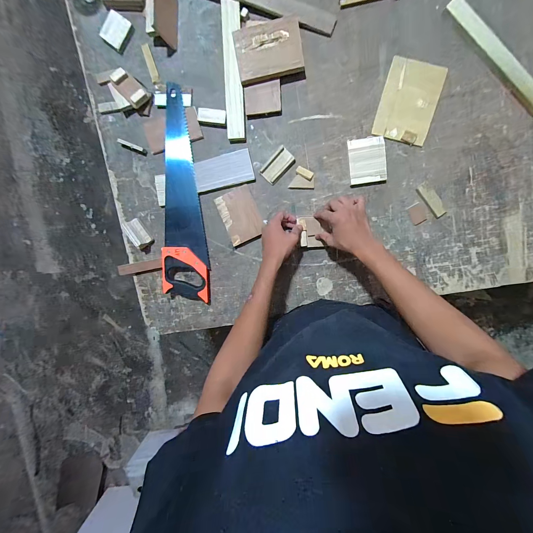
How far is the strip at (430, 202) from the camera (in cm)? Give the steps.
Edge pixels: (421, 184), (443, 216)
Actual size ≈ 9.4 cm
Size in the image = √((443 − 421)² + (216 − 184)²) = 39 px
Focal length ≈ 250 px
Distance = focal length × actual size ÷ size in the image = 250 × 9.4 ÷ 39 = 60.3 cm
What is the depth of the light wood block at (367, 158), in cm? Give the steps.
Edge pixels: (367, 137), (367, 184)
Actual size ≈ 11.1 cm
Size in the image = 184 − 137 = 47 px
Distance = focal length × actual size ÷ size in the image = 250 × 11.1 ÷ 47 = 59.0 cm
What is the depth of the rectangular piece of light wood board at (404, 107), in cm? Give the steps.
Edge pixels: (421, 61), (397, 141)
Actual size ≈ 19.2 cm
Size in the image = √((421 − 397)² + (141 − 61)²) = 84 px
Distance = focal length × actual size ÷ size in the image = 250 × 19.2 ÷ 84 = 57.1 cm
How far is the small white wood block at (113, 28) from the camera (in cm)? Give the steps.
Edge pixels: (123, 16), (108, 45)
Actual size ≈ 7.6 cm
Size in the image = √((123 − 108)² + (45 − 16)²) = 33 px
Distance = focal length × actual size ÷ size in the image = 250 × 7.6 ÷ 33 = 57.6 cm
